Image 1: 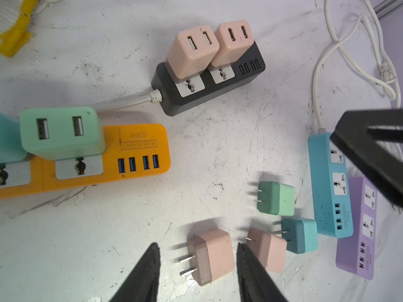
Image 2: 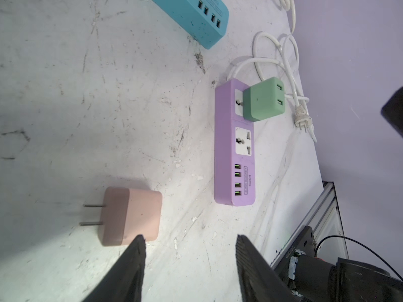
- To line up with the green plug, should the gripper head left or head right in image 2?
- right
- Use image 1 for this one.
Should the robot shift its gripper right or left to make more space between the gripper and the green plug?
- left
